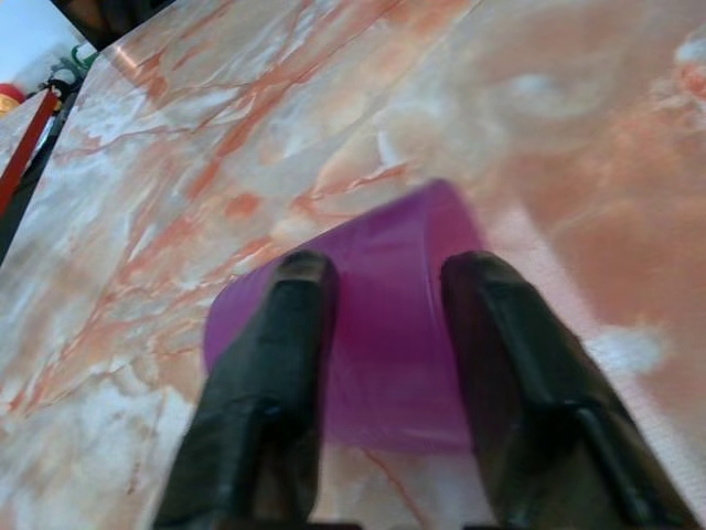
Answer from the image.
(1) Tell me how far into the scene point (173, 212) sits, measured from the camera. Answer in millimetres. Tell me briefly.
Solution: It's 297 mm away.
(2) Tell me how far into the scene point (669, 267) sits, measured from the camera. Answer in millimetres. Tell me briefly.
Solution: It's 139 mm away.
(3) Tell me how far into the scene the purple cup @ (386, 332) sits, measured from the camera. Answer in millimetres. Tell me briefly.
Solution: It's 101 mm away.
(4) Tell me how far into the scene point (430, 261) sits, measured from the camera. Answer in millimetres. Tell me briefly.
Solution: It's 95 mm away.
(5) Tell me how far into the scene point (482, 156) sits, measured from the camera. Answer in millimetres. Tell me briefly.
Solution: It's 200 mm away.
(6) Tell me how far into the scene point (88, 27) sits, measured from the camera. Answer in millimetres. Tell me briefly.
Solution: It's 1021 mm away.
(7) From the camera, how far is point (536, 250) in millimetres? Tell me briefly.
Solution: I'd estimate 162 mm.
